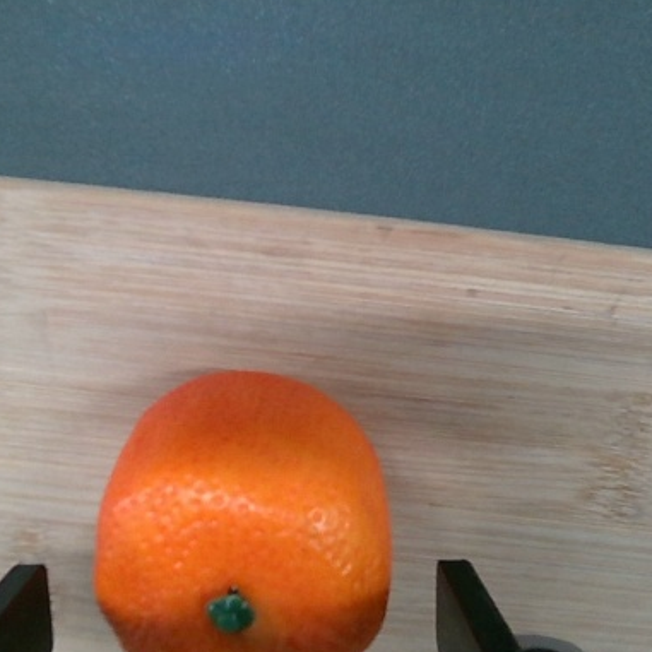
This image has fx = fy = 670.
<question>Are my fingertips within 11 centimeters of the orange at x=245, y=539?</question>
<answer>yes</answer>
